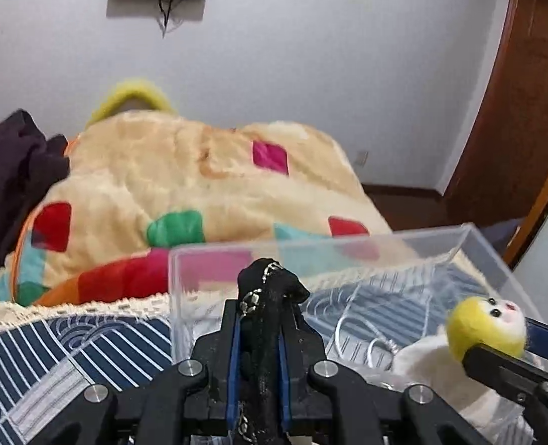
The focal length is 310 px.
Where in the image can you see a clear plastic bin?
(486,254)

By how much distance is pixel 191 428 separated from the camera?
2.30 inches

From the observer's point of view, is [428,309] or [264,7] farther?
[264,7]

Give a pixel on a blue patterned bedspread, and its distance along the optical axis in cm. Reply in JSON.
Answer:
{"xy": [24, 369], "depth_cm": 14.9}

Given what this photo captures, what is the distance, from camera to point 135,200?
0.501 meters

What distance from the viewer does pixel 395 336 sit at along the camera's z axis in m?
0.230

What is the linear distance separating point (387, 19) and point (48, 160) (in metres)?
1.625

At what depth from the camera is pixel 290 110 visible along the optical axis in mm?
1474

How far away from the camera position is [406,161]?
1943mm

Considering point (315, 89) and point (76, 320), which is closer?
point (76, 320)

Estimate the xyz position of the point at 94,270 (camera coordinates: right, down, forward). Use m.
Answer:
(-0.211, 0.056, 0.317)

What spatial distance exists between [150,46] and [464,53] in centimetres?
187.3

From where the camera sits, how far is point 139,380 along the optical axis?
0.171 metres

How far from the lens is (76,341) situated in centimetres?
18.3

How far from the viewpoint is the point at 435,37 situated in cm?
141.9

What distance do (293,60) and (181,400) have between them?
149.9 centimetres

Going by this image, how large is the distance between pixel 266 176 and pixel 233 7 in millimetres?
974

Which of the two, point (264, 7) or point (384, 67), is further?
point (384, 67)

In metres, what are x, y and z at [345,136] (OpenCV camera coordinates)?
(0.407, -0.488, 1.673)
